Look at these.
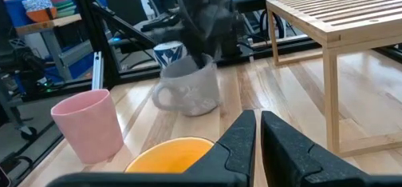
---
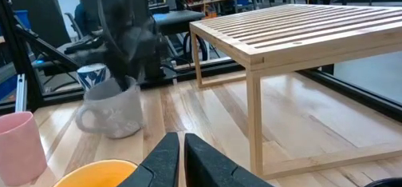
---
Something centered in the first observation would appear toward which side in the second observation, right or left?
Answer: left
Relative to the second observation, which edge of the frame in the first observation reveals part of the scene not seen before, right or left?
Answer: left
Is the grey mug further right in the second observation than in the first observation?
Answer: no
